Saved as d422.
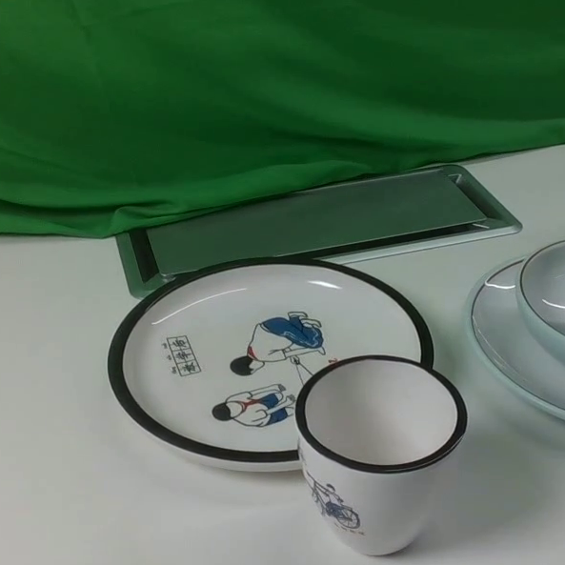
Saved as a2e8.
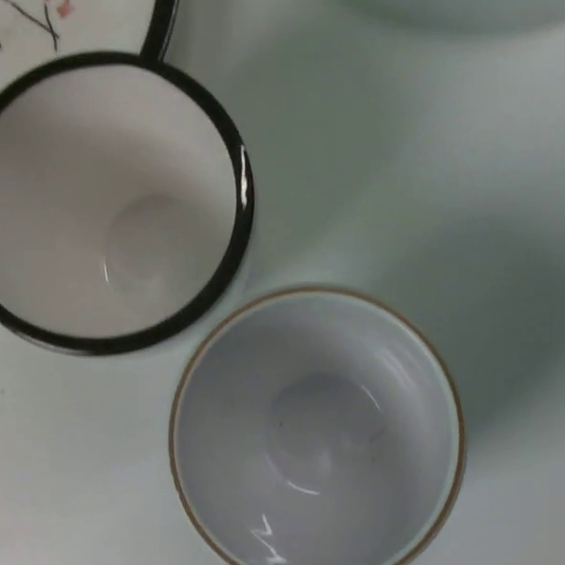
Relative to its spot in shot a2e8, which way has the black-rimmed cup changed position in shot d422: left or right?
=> Right
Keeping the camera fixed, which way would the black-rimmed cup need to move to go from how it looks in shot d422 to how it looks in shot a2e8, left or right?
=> Left
